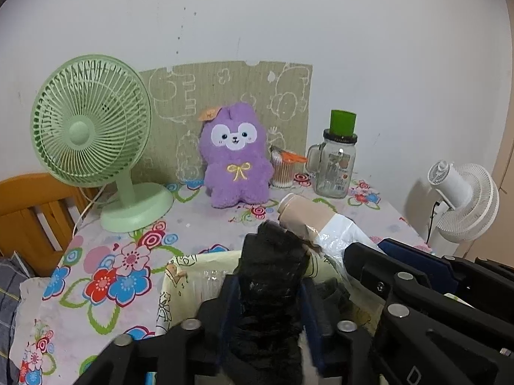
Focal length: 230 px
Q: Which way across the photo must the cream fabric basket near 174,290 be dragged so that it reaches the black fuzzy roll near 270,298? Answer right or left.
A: Right
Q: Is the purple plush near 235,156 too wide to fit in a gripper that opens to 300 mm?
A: No
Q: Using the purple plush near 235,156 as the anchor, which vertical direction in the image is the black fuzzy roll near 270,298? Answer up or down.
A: Down
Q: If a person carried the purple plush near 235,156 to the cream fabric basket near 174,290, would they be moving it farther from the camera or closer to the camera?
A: Closer
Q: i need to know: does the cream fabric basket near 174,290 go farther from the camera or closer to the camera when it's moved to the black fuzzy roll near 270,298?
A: Closer
